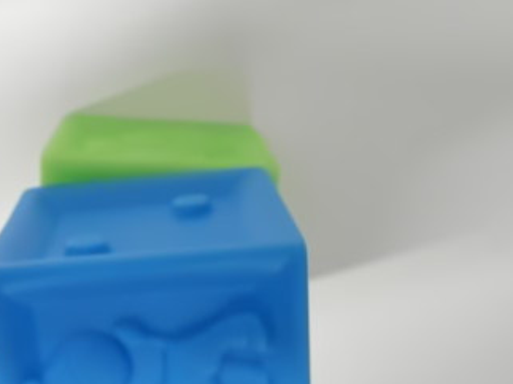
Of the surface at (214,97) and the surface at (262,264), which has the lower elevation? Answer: It's the surface at (214,97).
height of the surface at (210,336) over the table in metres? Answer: It's 0.102 metres up.
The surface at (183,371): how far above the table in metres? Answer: It's 0.102 metres up.
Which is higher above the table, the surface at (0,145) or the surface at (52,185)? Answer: The surface at (52,185) is higher.
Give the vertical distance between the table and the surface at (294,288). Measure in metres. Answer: Its height is 0.104 metres.
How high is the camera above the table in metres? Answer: The camera is at 0.226 metres.
